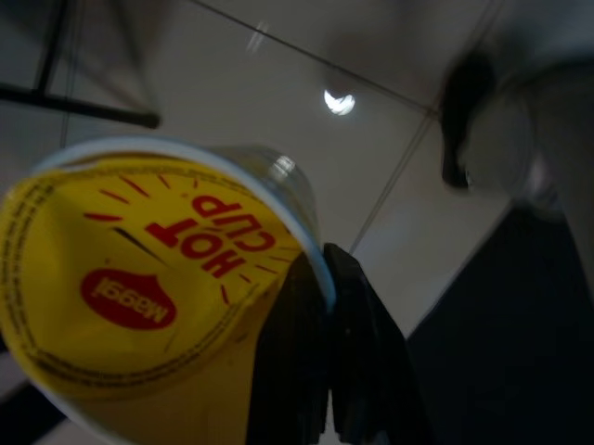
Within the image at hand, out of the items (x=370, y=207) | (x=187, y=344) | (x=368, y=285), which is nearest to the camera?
(x=368, y=285)

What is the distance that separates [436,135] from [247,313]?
0.57 metres

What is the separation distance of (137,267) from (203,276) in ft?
0.08

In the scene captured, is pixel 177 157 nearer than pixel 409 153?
Yes

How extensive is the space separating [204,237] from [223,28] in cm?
59.9

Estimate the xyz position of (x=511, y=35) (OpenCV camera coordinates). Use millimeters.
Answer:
(305, -265, 534)

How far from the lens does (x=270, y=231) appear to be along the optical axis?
130 millimetres

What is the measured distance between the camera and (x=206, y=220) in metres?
0.12

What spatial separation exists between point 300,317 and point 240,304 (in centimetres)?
7.4

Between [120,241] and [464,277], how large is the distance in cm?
70.7

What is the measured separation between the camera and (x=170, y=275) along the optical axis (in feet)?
0.42

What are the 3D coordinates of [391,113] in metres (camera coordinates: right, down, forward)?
(0.151, -0.175, 0.615)

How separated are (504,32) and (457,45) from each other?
0.06m

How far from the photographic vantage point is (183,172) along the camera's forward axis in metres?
0.10

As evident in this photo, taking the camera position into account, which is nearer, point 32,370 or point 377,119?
point 32,370

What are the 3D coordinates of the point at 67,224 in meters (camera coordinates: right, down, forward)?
(-0.061, 0.001, 0.098)

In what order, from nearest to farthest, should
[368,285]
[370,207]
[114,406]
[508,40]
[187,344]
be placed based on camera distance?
[368,285]
[114,406]
[187,344]
[508,40]
[370,207]

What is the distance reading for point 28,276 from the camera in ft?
0.31

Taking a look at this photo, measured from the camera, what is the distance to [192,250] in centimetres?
12.9

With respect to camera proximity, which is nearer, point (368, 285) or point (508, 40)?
point (368, 285)

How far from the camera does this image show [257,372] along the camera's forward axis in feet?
0.22

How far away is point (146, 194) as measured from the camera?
103 mm

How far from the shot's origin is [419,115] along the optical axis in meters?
0.61
